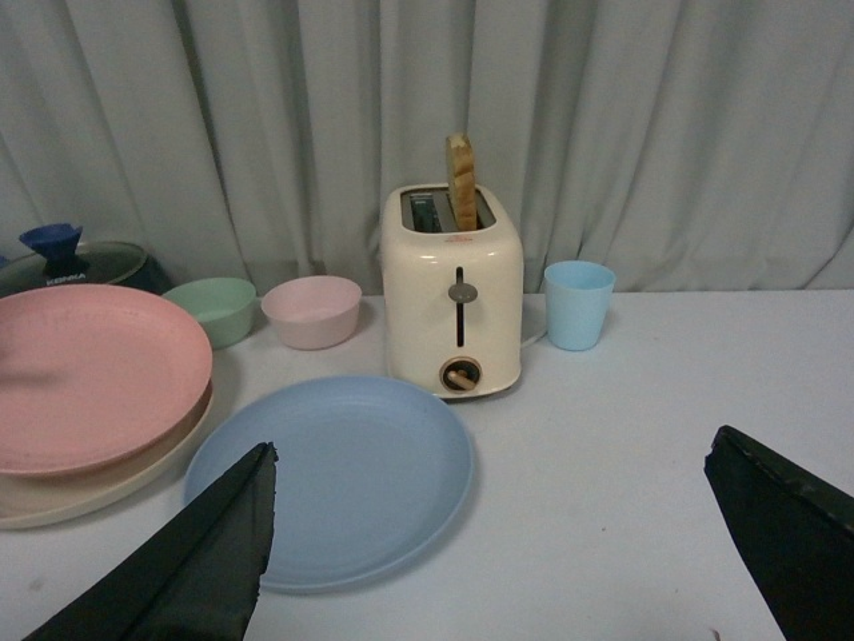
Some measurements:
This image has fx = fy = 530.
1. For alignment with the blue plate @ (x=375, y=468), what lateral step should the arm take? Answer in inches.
left by 2in
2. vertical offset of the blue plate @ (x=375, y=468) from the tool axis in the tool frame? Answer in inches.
down by 10in
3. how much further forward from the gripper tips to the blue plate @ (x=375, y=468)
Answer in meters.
about 0.25m
